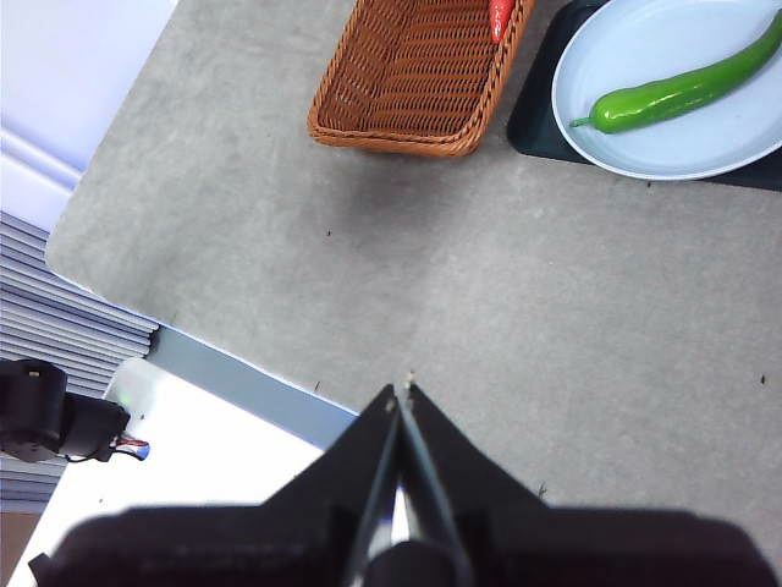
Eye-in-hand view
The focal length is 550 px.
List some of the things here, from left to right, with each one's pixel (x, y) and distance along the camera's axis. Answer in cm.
1. brown wicker basket: [423, 77], 55.7 cm
2. black tray: [532, 127], 49.0 cm
3. light blue plate: [627, 43], 46.8 cm
4. green chili pepper: [654, 102], 41.6 cm

